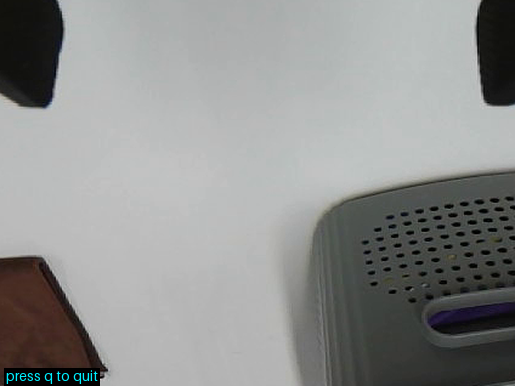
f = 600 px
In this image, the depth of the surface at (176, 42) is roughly thirty-seven centimetres.
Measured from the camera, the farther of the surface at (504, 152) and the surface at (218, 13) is the surface at (504, 152).
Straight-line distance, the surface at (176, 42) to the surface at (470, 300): twenty-three centimetres.
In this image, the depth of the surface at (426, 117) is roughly forty centimetres.
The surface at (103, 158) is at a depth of forty-two centimetres.
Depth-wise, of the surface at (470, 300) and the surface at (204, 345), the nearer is the surface at (470, 300).
